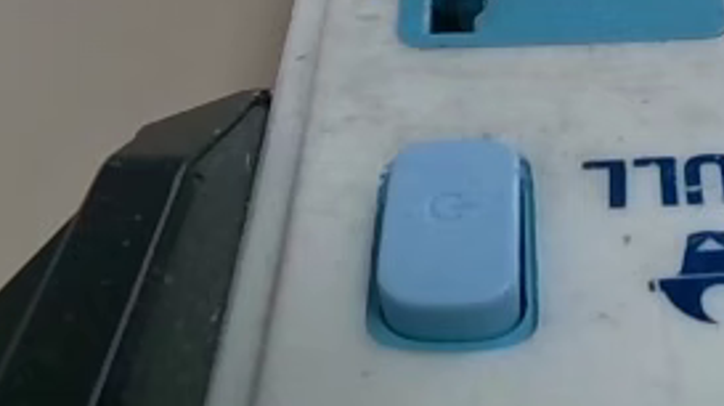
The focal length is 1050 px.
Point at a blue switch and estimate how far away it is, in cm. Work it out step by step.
Location: (452, 261)
Opposite edges: (377, 244), (529, 244)
Span in pixels = 529 - 377 = 152 px
Real span ≈ 1.1 cm
Distance = focal length × real span / span in pixels = 1050 × 1.1 / 152 = 7.6 cm
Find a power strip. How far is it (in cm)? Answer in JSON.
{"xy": [600, 364], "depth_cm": 7.2}
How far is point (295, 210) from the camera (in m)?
0.08
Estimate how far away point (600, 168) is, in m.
0.09
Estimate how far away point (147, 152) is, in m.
0.08
